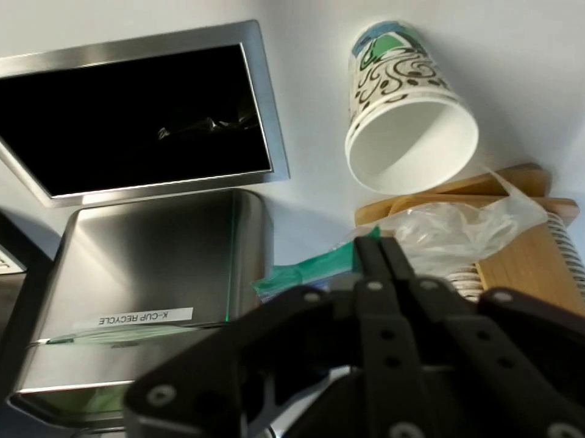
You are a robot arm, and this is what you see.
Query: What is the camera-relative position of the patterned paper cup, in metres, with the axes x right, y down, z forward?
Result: 0.095, -0.067, 0.353
